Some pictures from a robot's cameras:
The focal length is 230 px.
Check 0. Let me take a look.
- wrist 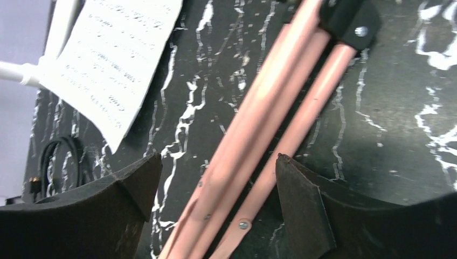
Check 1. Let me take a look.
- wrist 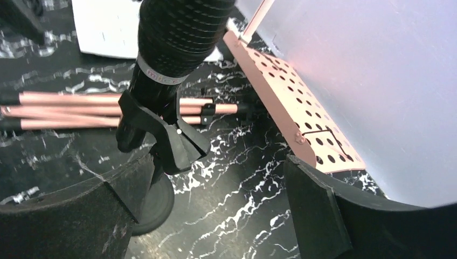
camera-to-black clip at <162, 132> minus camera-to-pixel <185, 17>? 2.8 in
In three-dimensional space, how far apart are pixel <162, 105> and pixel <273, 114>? 12.0 in
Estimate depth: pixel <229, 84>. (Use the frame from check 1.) 22.6 in
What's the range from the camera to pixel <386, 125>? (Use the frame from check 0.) 5.8 in
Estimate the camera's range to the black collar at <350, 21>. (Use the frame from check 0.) 5.4 in
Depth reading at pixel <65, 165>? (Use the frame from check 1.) 13.3 in
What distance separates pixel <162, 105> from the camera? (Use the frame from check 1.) 7.0 in
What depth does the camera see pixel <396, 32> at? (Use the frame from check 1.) 20.7 in
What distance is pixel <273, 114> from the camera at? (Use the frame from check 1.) 17.7 in
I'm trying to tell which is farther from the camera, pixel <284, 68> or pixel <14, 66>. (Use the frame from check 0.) pixel <14, 66>
